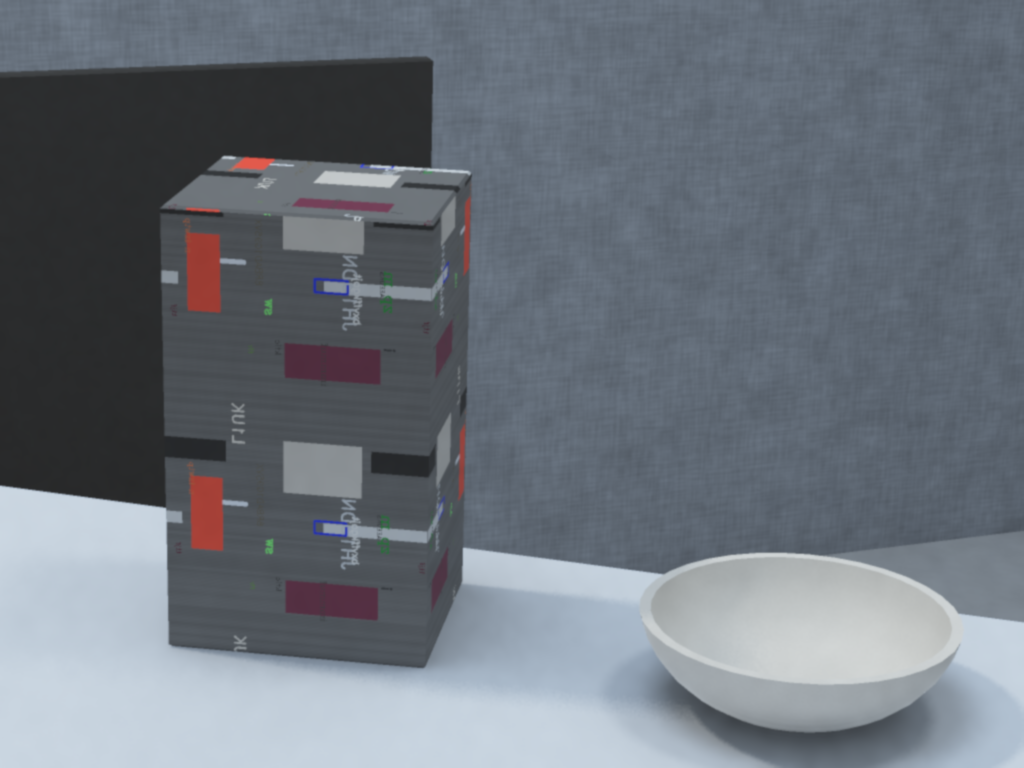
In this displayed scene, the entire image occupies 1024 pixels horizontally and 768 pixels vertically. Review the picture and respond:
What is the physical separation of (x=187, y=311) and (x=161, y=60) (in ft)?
8.150

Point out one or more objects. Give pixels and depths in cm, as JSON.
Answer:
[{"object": "bowl", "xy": [800, 638], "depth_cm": 63.9}]

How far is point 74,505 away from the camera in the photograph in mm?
734

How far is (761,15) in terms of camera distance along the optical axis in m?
3.313

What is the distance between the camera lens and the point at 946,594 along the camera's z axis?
350.0 centimetres

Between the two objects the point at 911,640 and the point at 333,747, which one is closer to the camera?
the point at 333,747

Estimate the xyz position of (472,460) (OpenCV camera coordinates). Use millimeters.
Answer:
(-57, 111, 3366)

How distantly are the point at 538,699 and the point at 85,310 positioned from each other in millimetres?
452

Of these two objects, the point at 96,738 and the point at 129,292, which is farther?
the point at 129,292

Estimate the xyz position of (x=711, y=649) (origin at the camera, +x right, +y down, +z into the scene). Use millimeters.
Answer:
(54, 72, 630)

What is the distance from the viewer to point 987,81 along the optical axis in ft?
11.410

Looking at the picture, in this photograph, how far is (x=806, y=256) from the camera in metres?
3.459

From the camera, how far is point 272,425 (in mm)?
611

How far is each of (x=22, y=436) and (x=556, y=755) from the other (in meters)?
0.490

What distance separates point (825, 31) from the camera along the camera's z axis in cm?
335.7

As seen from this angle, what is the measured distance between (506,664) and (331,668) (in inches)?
1.87

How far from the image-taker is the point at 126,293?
3.308 ft

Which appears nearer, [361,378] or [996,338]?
[361,378]
